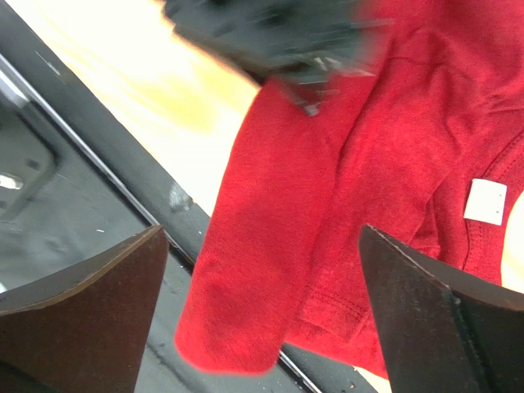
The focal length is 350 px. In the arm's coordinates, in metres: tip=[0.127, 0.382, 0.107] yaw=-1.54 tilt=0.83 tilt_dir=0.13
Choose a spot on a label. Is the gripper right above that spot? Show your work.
Label: pixel (486, 202)
Spot straight below the gripper: (271, 222)
Gap right in the picture ≈ 0.130 m
Gap up in the picture ≈ 0.007 m
Picture right, in the arm's axes = (cos(yaw), sin(yaw)) = (cos(-1.54), sin(-1.54)) = (0.031, -1.000)
Picture up, in the arm's axes = (-sin(yaw), cos(yaw)) = (1.000, 0.031)
Move = gap right × picture right + gap up × picture up = 0.130 × (0.031, -1.000) + 0.007 × (1.000, 0.031) = (0.011, -0.130) m
Target = tip + move = (0.127, 0.382) + (0.011, -0.130) = (0.138, 0.252) m
Distance to move = √(0.011² + (-0.130)²) = 0.130 m
Lined up (within 0.02 m)? 0.130 ≥ 0.02, so no
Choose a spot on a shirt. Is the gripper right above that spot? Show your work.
Shirt: pixel (279, 246)
Spot straight below the gripper: (271, 222)
Gap right in the picture ≈ 0.004 m
Gap up in the picture ≈ -0.013 m
Picture right, in the arm's axes = (cos(yaw), sin(yaw)) = (cos(-1.54), sin(-1.54)) = (0.031, -1.000)
Picture up, in the arm's axes = (-sin(yaw), cos(yaw)) = (1.000, 0.031)
Move = gap right × picture right + gap up × picture up = 0.004 × (0.031, -1.000) + (-0.013) × (1.000, 0.031) = (-0.013, -0.004) m
Target = tip + move = (0.127, 0.382) + (-0.013, -0.004) = (0.114, 0.378) m
Distance to move = √((-0.013)² + (-0.004)²) = 0.014 m
Lined up (within 0.02 m)? 0.014 < 0.02, so yes
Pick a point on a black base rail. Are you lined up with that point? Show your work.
Black base rail: pixel (109, 173)
Spot straight below the gripper: (271, 222)
Gap right in the picture ≈ -0.125 m
Gap up in the picture ≈ 0.028 m
Picture right, in the arm's axes = (cos(yaw), sin(yaw)) = (cos(-1.54), sin(-1.54)) = (0.031, -1.000)
Picture up, in the arm's axes = (-sin(yaw), cos(yaw)) = (1.000, 0.031)
Move = gap right × picture right + gap up × picture up = -0.125 × (0.031, -1.000) + 0.028 × (1.000, 0.031) = (0.024, 0.126) m
Target = tip + move = (0.127, 0.382) + (0.024, 0.126) = (0.151, 0.508) m
Distance to move = √(0.024² + 0.126²) = 0.128 m
Lined up (within 0.02 m)? 0.128 ≥ 0.02, so no
